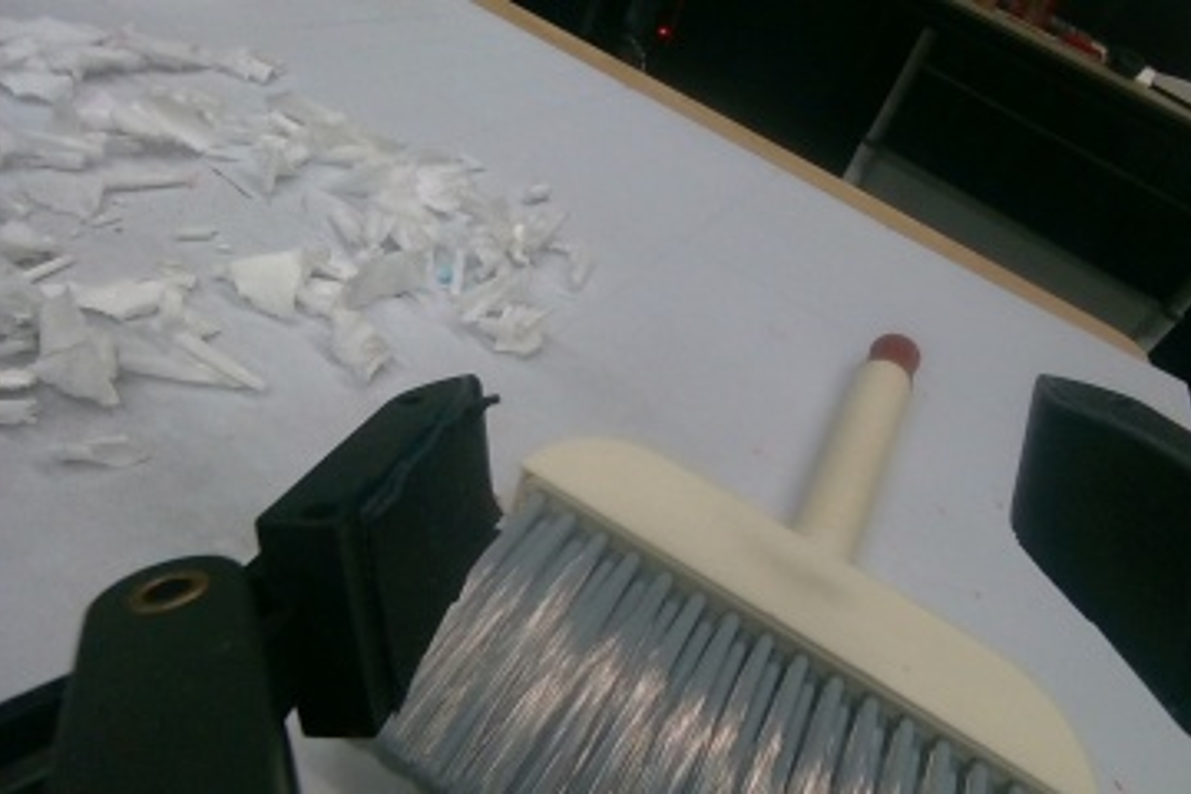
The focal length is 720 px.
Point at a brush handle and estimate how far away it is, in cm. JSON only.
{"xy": [835, 507], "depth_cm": 23.1}
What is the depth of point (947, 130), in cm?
156.1
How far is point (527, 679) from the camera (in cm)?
16.4
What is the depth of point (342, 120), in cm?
32.4
